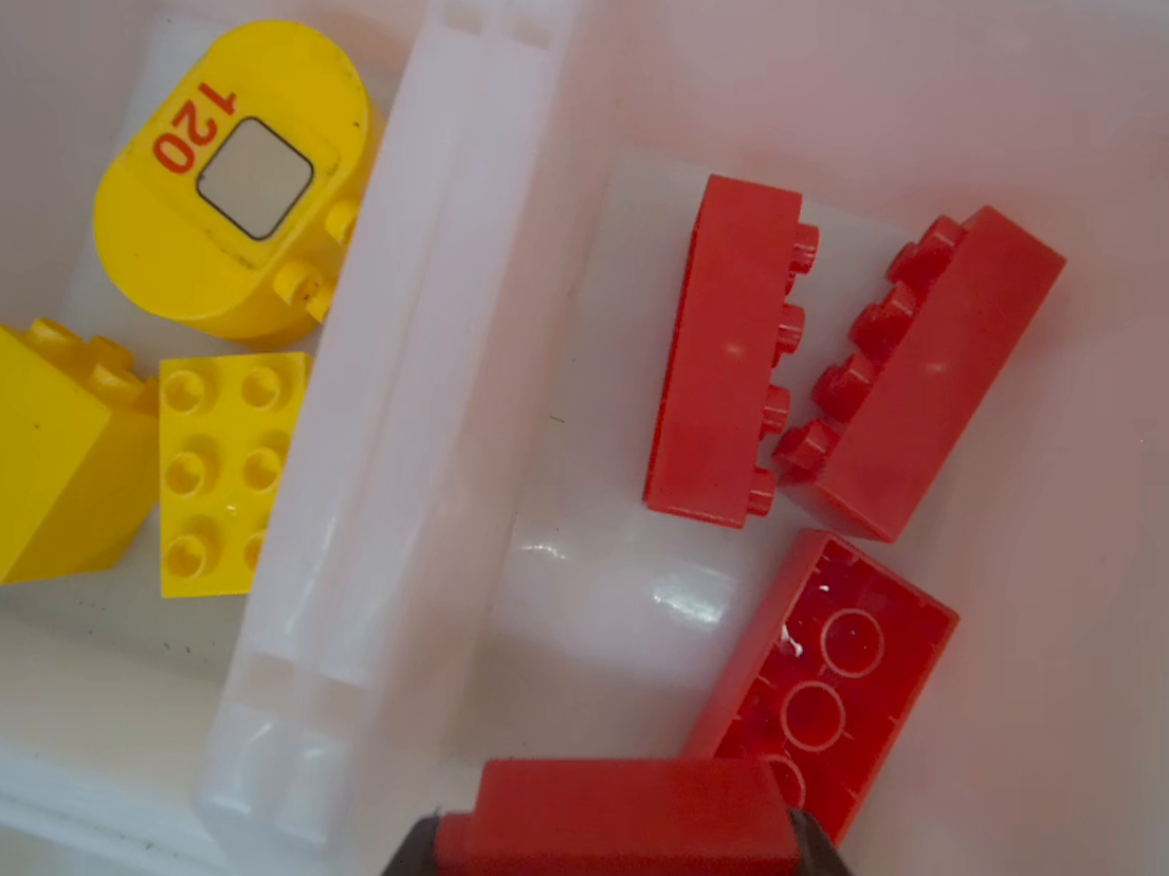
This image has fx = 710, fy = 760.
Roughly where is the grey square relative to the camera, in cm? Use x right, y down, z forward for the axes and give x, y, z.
(-7.5, -5.0, 14.2)
